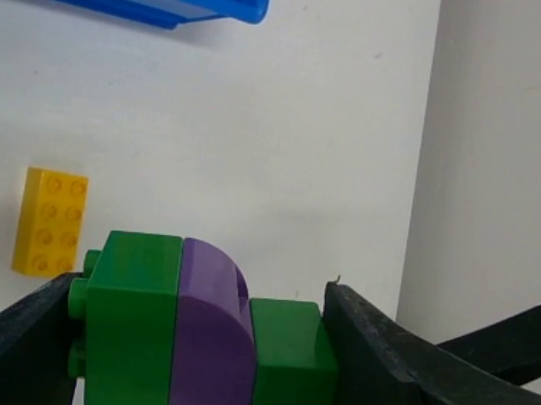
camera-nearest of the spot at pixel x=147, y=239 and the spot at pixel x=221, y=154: The spot at pixel x=147, y=239
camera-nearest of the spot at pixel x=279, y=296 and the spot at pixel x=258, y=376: The spot at pixel x=258, y=376
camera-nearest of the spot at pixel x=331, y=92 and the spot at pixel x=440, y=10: The spot at pixel x=331, y=92
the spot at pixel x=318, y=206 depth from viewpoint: 22.0in
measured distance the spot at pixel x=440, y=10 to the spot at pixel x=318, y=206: 14.0in
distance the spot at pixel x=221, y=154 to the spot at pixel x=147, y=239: 12.3in
